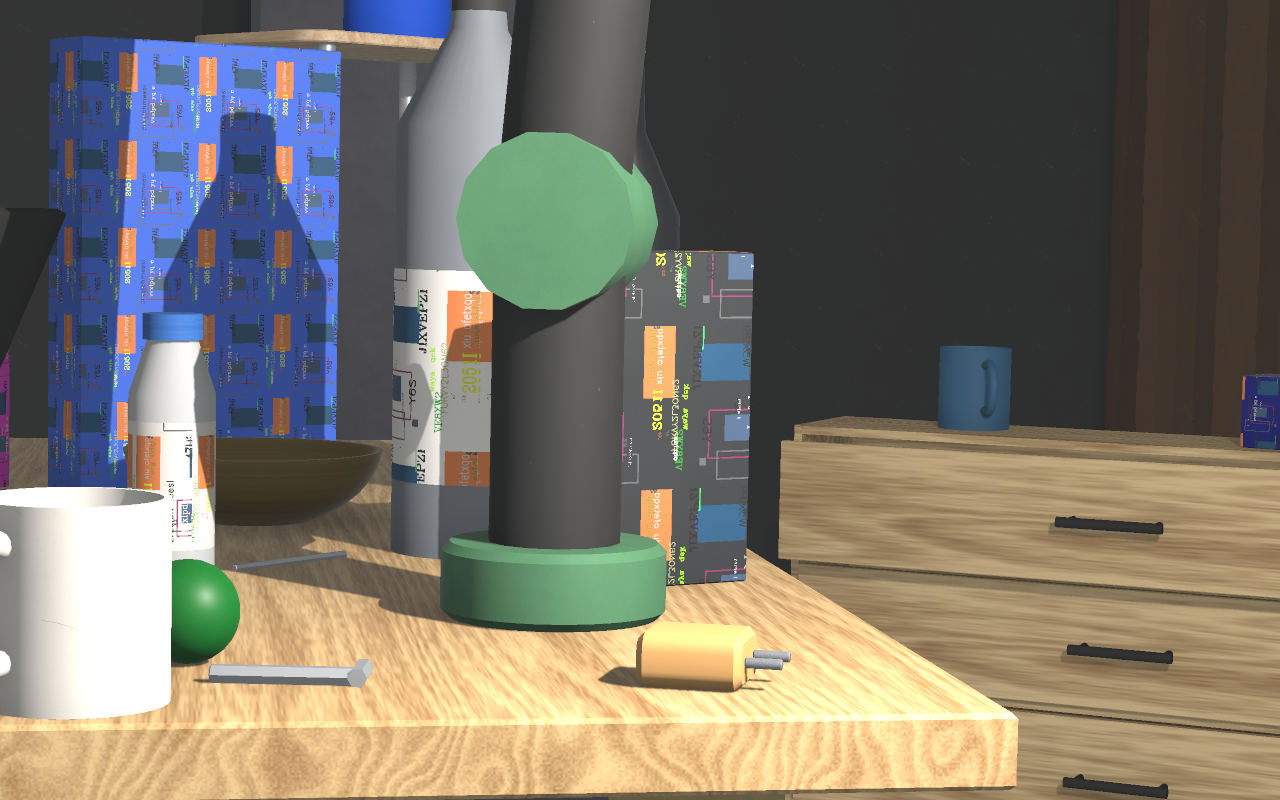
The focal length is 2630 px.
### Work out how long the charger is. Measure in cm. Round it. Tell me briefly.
Best guess, 6 centimeters.

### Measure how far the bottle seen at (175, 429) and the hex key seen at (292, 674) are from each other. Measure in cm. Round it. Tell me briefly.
Estimated: 30 centimeters.

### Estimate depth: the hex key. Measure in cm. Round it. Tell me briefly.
103 centimeters, roughly.

